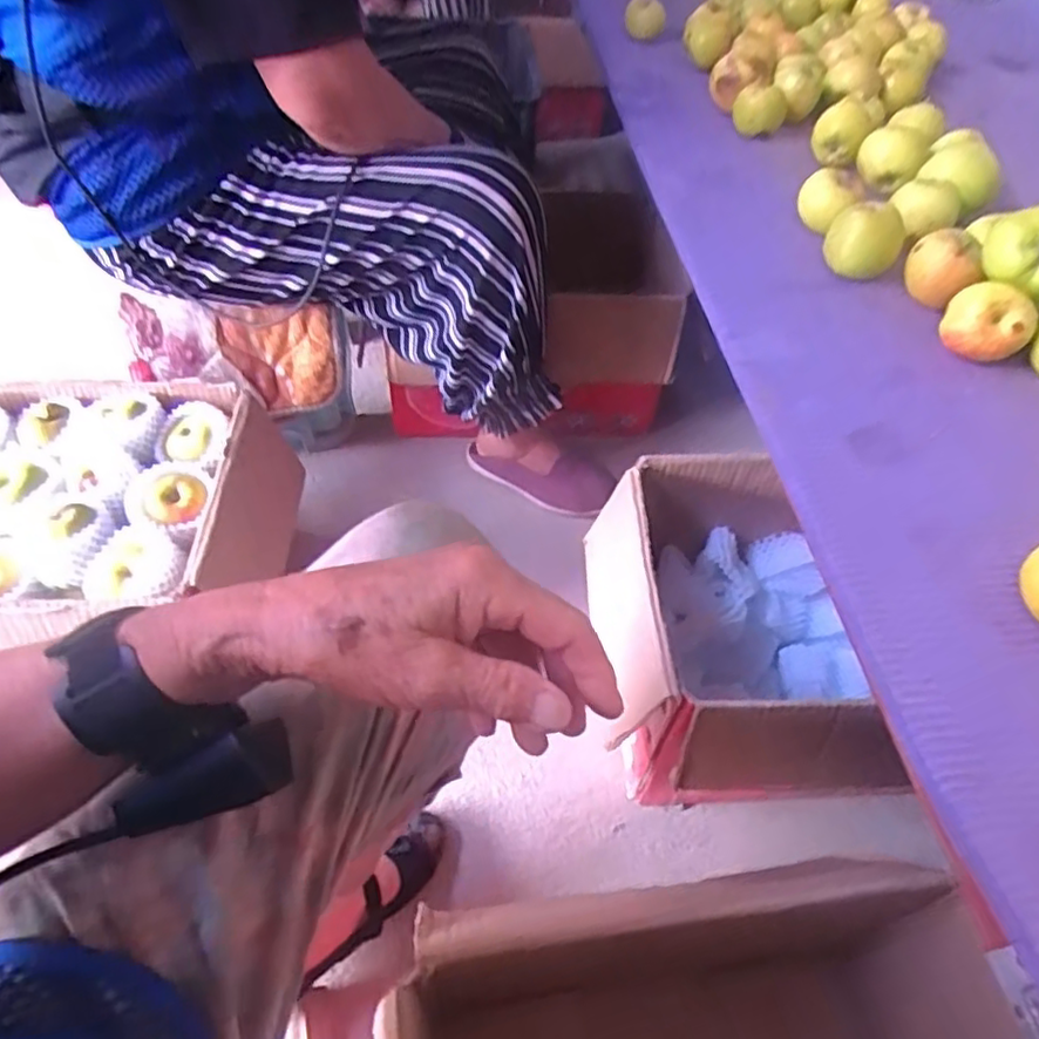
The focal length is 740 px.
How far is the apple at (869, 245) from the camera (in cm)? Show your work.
Endpoints: (823, 240), (905, 240)
True span ≈ 7.5 cm
Apparent span = 905 − 823 = 82 px
Depth = focal length × true span / apparent span = 740 × 7.5 / 82 = 67.7 cm
